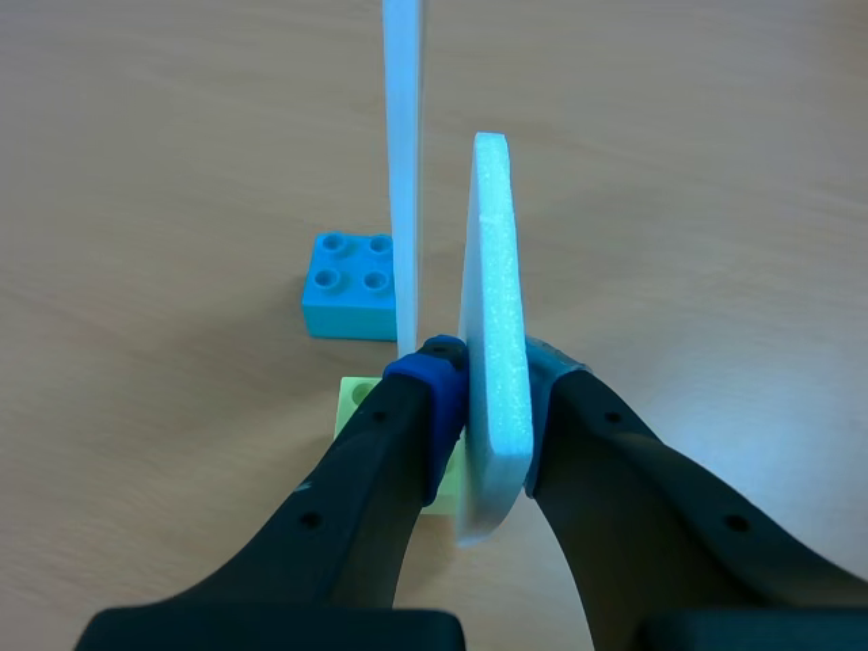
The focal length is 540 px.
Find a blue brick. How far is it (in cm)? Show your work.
Position in the image: (347, 284)
Opposite edges: (349, 235), (349, 338)
Span in pixels = 338 − 235 = 103 px
True span ≈ 3.5 cm
Distance from the camera = focal length × true span / span in pixels = 540 × 3.5 / 103 = 18.3 cm
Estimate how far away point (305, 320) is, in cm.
17.9
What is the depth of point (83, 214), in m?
0.21
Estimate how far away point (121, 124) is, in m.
0.24
